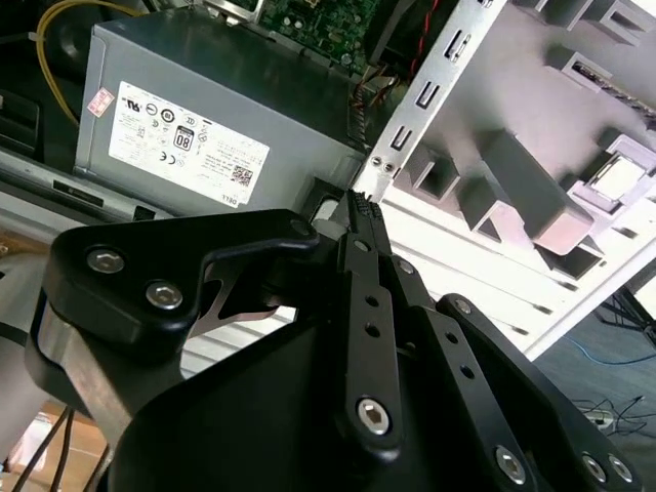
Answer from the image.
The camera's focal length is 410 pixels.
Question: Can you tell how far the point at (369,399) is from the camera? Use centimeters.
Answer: It's about 6.7 cm away.

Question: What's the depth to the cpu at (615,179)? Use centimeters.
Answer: I'd say 35.3 cm.

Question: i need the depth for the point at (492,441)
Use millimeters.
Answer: Maybe 67 mm.

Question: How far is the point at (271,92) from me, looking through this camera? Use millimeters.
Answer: 217 mm.

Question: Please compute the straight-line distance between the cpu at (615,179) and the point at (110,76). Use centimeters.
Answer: 39.3 cm or so.

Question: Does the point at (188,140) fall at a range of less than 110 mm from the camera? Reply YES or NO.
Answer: NO.

